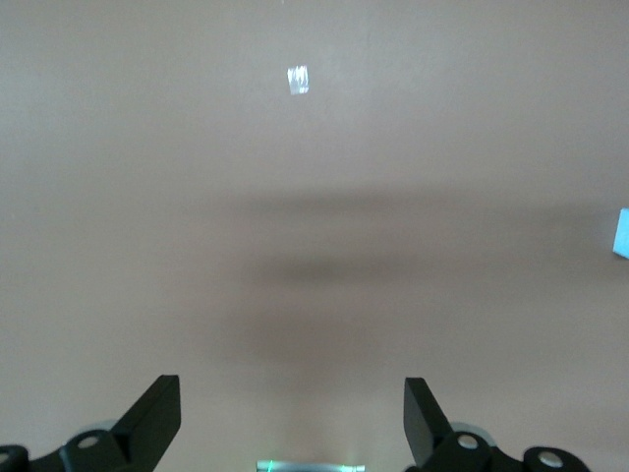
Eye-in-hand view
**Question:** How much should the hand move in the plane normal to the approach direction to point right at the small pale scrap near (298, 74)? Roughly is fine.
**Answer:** To line the gripper up with the small pale scrap near (298, 74) in its own frame, it should move 1 cm to the left and 25 cm up.

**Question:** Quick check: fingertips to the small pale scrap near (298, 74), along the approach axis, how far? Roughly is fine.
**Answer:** The axial distance from the jaws to the small pale scrap near (298, 74) is 34 cm.

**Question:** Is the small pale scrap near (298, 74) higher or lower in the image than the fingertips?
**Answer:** The small pale scrap near (298, 74) is higher in the image.

